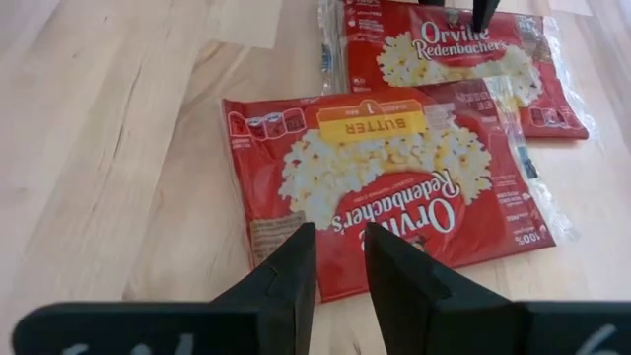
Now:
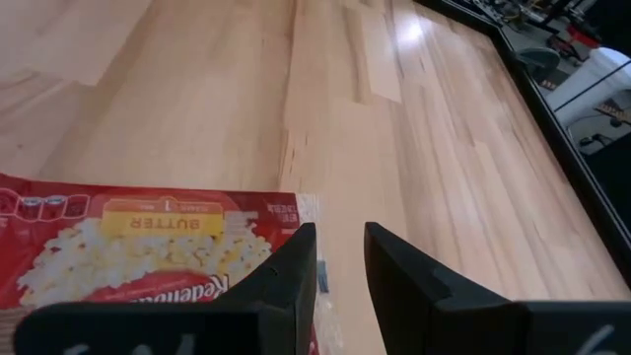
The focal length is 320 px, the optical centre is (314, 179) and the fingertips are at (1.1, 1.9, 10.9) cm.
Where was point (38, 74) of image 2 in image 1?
[222, 45]
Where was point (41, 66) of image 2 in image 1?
[221, 36]
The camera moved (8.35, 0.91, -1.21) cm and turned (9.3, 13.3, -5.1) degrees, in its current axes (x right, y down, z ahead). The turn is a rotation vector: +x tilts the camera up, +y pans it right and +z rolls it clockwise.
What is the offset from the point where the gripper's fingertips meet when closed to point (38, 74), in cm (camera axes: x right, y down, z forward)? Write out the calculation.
Match in image 1: (222, 45)
Lens distortion: small
Without the rotation = (222, 45) rotated by (-9.3, -13.3, 5.1) degrees = (153, 82)
Shift in x = 153 - 38 = 115 px
Pixels from centre = 153 - 314 = -161 px
Depth = (focal length * move right - pixels from centre * move ahead) / shift = (320 * 8.35 - (-161) * (-1.21)) / 115 = (2672 - 194.81) / 115 = 2477.19 / 115 = 21.5 cm
Right of the camera: about -18.7 cm
Down from the camera: about -7.2 cm
From the fingertips = (right, down, depth) - fingertips = (-18.7, -7.2, 21.5) - (1.1, 1.9, 10.9) = (-19.8, -9.1, 10.6) cm
Is that point where the fingertips would close? no
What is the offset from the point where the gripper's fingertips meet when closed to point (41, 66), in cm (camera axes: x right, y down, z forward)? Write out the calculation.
Match in image 1: (221, 36)
Lens distortion: small
Without the rotation = (221, 36) rotated by (-9.3, -13.3, 5.1) degrees = (154, 73)
Shift in x = 154 - 41 = 113 px
Pixels from centre = 154 - 314 = -160 px
Depth = (focal length * move right - pixels from centre * move ahead) / shift = (320 * 8.35 - (-160) * (-1.21)) / 113 = (2672 - 193.6) / 113 = 2478.4 / 113 = 21.9 cm
Right of the camera: about -18.9 cm
Down from the camera: about -7.8 cm
From the fingertips = (right, down, depth) - fingertips = (-18.9, -7.8, 21.9) - (1.1, 1.9, 10.9) = (-20.0, -9.7, 11.0) cm
Is that point where the fingertips would close? no
